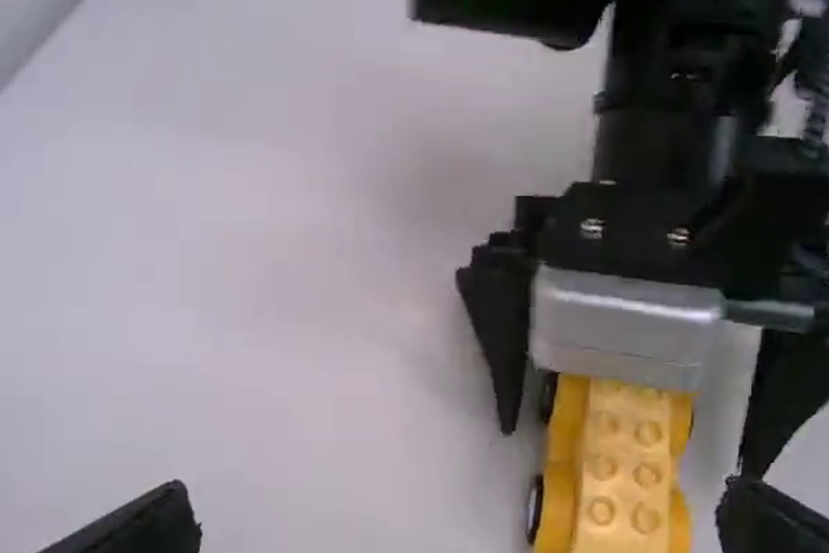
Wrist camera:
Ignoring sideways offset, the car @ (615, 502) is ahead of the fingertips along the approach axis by 7.4 cm.
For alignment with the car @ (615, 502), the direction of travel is right.
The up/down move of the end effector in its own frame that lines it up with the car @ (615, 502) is 7.4 cm down.
